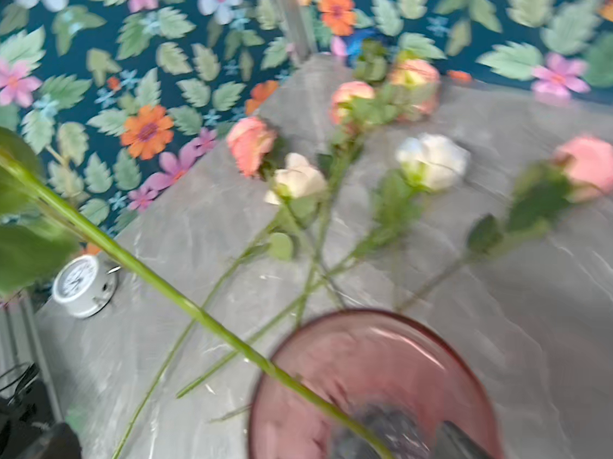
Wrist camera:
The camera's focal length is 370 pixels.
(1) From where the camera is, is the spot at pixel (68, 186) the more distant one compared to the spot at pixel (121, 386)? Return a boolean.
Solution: true
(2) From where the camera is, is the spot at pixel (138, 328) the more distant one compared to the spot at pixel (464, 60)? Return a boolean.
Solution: false
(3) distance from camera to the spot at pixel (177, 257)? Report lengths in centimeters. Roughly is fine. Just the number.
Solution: 55
